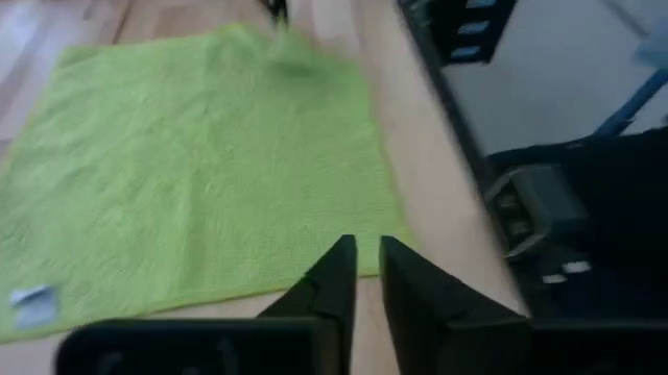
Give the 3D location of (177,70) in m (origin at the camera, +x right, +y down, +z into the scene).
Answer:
(-0.162, -0.123, 0.342)

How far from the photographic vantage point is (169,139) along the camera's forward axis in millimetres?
291

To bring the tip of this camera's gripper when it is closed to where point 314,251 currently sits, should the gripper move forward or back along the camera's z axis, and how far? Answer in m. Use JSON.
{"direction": "forward", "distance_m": 0.126}

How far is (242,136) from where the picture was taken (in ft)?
0.96

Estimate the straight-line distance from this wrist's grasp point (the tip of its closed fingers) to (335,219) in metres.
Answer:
0.14

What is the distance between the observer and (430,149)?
0.941ft

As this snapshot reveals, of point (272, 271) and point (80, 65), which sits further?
point (80, 65)

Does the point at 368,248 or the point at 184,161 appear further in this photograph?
the point at 184,161

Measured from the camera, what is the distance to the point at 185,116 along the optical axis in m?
0.31

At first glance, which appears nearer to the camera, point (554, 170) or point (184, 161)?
point (554, 170)

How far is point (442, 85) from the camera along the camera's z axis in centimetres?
32.9

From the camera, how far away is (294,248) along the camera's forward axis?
23.7cm

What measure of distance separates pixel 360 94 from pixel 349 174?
0.314 feet

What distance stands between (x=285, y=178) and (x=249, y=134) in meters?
0.06

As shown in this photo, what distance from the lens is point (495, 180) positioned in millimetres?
267

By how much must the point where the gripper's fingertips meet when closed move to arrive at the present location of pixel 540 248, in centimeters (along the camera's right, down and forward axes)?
(10.7, 1.4, 8.4)

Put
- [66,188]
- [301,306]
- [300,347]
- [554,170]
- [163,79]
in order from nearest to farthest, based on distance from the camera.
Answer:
[300,347]
[301,306]
[554,170]
[66,188]
[163,79]

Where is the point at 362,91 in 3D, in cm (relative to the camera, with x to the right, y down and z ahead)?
(2.5, -9.7, 32.6)

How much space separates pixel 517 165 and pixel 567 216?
0.328 ft

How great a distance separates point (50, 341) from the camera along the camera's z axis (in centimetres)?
20.4

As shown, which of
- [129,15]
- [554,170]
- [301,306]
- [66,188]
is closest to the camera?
[301,306]

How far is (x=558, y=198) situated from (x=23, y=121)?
0.43m

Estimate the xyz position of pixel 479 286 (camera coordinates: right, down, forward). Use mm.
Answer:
(94, 63, 222)

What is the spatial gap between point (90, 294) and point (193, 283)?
0.07 metres

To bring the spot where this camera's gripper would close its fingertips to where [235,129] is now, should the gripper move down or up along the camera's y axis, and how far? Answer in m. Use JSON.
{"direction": "up", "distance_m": 0.073}

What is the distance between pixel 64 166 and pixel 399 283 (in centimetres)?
31.0

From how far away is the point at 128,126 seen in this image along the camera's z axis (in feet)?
0.98
